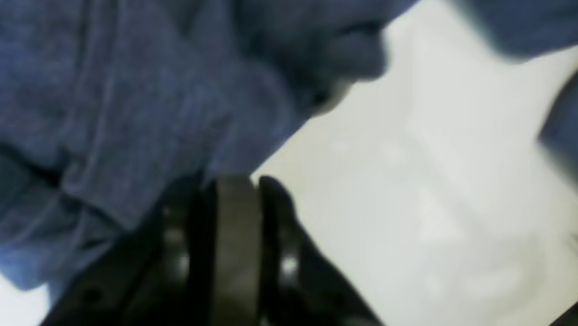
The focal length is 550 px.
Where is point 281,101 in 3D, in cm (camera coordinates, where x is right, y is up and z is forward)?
(-0.3, 2.1, 19.7)

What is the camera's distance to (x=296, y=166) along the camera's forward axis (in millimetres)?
216

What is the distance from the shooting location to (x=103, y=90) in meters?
0.168

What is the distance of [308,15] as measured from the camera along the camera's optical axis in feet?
0.638

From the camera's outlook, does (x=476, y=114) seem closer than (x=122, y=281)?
No

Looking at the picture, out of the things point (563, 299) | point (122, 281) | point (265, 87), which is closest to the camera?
point (122, 281)

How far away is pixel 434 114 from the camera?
236 millimetres

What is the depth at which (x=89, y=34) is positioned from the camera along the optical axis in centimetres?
16.7

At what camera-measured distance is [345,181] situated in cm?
22.5

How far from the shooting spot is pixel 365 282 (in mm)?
233

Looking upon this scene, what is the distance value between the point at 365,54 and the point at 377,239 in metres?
0.075

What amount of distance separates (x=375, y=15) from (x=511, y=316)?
0.154 m

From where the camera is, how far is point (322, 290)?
0.086 m

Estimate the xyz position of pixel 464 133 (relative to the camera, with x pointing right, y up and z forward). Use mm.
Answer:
(72, 11, 242)

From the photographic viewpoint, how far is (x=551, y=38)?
9.52 inches

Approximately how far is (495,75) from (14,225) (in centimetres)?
19.6

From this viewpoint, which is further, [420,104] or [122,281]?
[420,104]

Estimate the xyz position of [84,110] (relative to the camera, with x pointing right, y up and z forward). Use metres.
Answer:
(-0.063, 0.016, 0.166)

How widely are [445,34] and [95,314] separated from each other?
196 mm

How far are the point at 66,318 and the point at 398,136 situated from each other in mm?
177

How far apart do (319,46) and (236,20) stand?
0.030 metres

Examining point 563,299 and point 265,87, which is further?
point 563,299

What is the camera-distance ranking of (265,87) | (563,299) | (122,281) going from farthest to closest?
(563,299)
(265,87)
(122,281)
